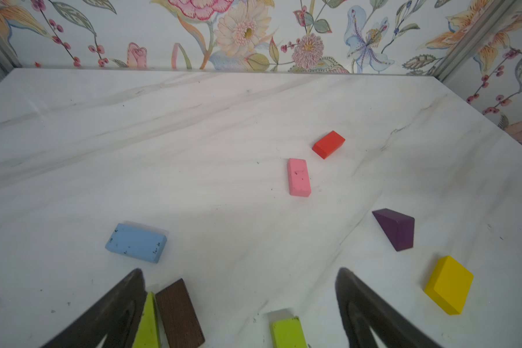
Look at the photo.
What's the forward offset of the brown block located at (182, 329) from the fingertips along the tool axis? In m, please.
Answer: about 0.04 m
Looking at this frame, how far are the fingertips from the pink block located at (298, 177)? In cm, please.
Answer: about 24 cm
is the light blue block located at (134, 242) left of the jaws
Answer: yes
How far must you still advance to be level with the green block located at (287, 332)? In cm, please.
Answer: about 4 cm
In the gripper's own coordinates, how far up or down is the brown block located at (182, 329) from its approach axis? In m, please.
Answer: 0.13 m down
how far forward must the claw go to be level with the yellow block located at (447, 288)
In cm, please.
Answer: about 8 cm
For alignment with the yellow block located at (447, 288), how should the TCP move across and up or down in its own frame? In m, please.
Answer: 0.25 m right; 0.14 m down
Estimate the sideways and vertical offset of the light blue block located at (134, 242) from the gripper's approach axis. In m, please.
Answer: 0.12 m left; 0.09 m down
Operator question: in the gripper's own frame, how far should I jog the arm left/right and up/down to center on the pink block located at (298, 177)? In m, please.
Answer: 0.09 m right; 0.06 m down
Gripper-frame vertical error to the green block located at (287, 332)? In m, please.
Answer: 0.14 m down
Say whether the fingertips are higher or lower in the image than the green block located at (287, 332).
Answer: higher
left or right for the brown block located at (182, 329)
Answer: left
